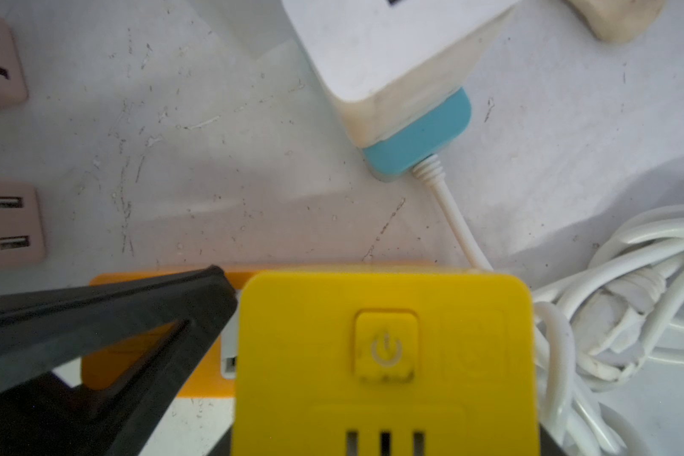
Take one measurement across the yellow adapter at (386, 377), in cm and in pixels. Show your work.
Actual size ≈ 5.8 cm
Edge pixels: (236, 377), (534, 377)
Size in the image = 534 - 236 = 298 px
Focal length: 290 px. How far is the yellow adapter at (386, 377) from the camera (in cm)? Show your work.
Depth = focal length * actual size / size in the image = 290 * 5.8 / 298 = 5.6 cm
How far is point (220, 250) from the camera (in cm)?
15.3
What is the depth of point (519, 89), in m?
0.150
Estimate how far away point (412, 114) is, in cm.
10.6
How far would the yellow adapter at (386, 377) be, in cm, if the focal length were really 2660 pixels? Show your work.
Depth = focal length * actual size / size in the image = 2660 * 5.8 / 298 = 51.8 cm
